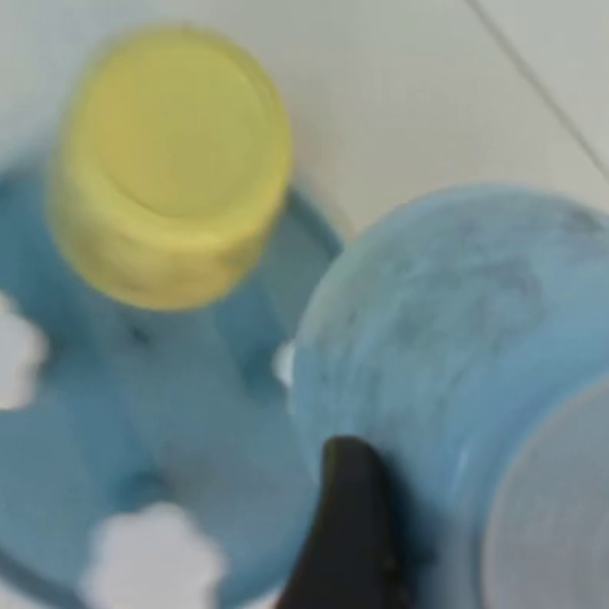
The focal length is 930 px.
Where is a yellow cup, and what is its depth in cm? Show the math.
Pixel: (171, 166)
Edges: (65, 123), (276, 214)
Size in pixels = sqrt((276 - 65)**2 + (214 - 123)**2) = 230 px
Physical size ~ 6.2 cm
Distance from the camera = focal length * physical size / size in pixels = 930 * 6.2 / 230 = 25.1 cm
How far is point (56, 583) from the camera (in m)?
0.362
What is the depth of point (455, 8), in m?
0.408
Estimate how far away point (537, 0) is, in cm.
41.5
